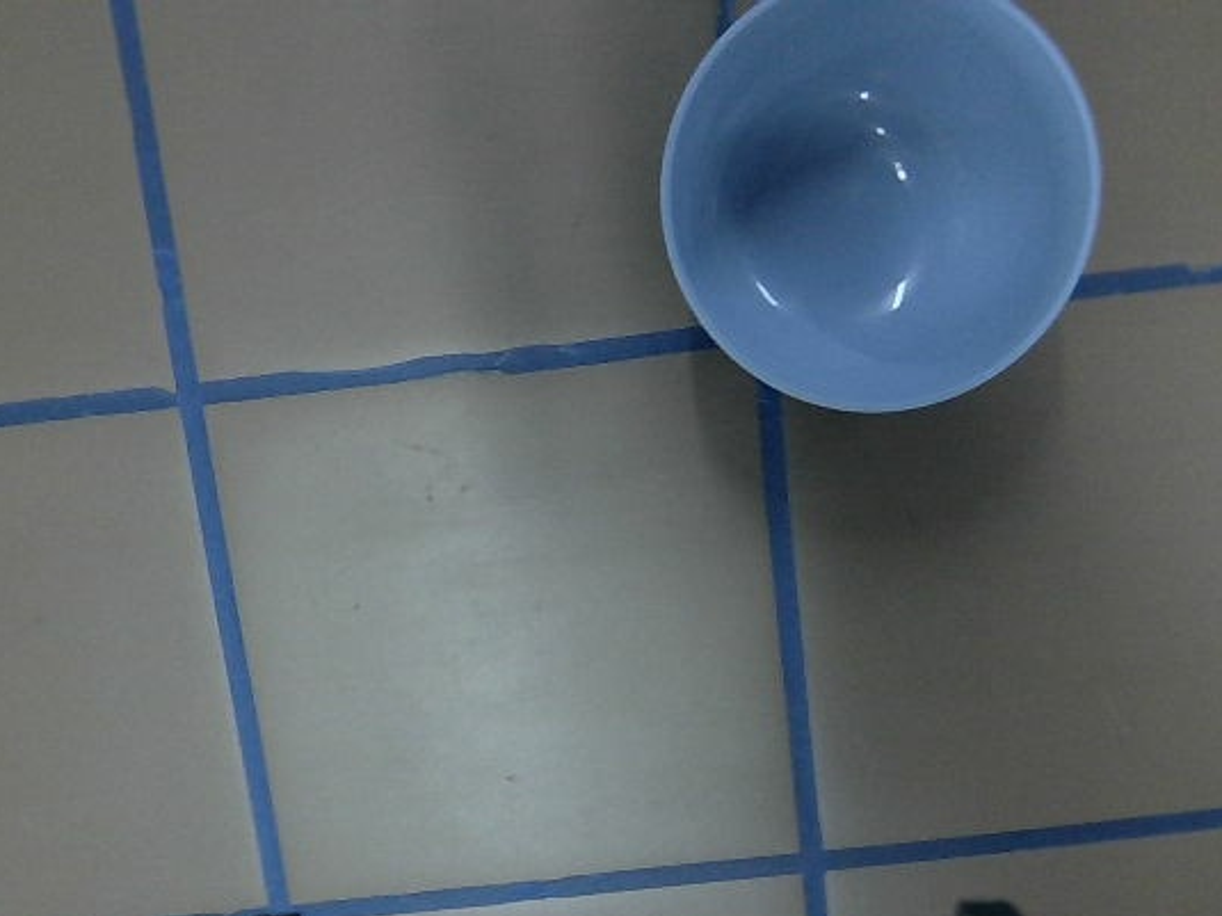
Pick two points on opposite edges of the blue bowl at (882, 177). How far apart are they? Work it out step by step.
Actual size ≈ 14.9 cm
Opposite edges: (663, 205), (1097, 205)
Apparent size = 1097 − 663 = 434 px
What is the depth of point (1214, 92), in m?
0.423
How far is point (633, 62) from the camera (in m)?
0.421
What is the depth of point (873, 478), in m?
0.448
